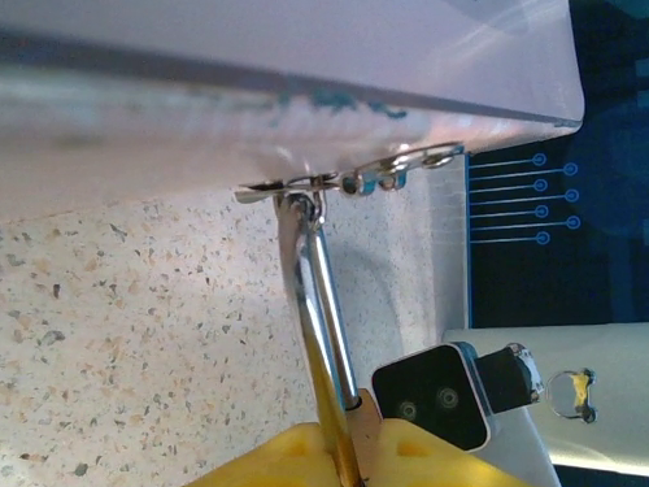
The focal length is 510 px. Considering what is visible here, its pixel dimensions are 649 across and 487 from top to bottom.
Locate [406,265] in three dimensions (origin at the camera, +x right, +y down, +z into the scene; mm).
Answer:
(66, 18, 404)

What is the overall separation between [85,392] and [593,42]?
764 millimetres

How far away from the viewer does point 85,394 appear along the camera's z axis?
137 millimetres

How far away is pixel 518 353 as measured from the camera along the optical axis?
197 millimetres

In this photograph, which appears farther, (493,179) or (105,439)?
(493,179)

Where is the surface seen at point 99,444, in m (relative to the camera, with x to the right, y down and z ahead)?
(-0.062, 0.056, 0.140)

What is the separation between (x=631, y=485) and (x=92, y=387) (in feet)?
2.180

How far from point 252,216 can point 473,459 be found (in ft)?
0.514

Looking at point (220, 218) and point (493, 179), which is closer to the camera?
point (220, 218)

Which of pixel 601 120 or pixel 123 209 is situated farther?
pixel 601 120

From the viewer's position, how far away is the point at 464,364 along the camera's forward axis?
191 mm

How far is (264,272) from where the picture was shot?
22.0cm

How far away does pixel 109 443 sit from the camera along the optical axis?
14.3cm

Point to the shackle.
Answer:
(326, 294)

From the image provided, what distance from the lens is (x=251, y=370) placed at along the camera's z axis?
206 millimetres

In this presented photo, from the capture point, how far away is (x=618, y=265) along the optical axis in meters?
0.619

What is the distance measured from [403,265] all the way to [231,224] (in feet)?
0.723

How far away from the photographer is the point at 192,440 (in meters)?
0.173
